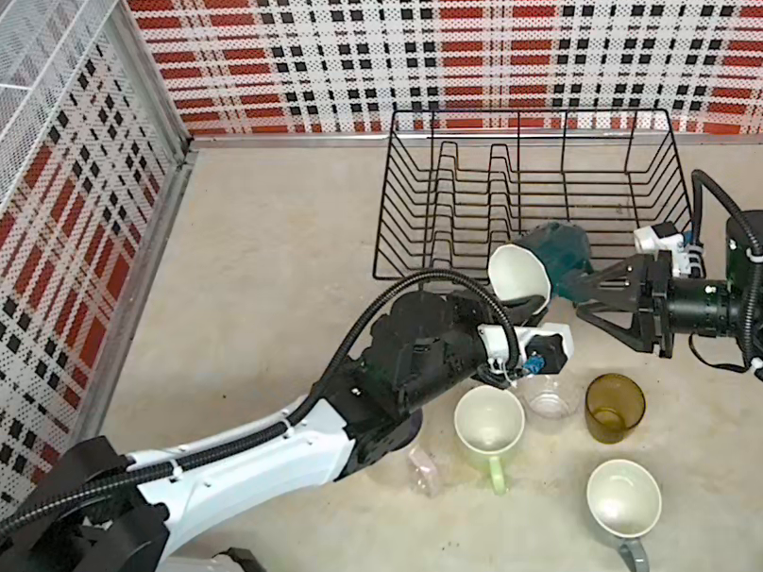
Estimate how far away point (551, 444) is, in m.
0.888
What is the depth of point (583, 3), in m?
1.084
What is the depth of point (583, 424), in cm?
88.7
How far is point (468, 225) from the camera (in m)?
1.088
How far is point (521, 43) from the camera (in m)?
1.139
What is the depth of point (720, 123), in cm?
126.5
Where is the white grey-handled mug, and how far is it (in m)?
(624, 498), 0.851 m
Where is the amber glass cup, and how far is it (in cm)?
(615, 405), 90.1 cm
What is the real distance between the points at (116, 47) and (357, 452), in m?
0.800
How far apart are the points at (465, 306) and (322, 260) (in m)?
0.429
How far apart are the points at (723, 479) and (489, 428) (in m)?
0.296
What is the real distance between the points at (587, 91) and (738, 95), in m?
0.268
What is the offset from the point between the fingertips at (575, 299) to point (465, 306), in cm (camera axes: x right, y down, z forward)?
-11.9, 0.3, -2.9
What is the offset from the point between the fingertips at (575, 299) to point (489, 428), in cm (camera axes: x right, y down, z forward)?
-9.1, 18.3, 13.7
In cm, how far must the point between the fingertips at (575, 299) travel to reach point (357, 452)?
28.2
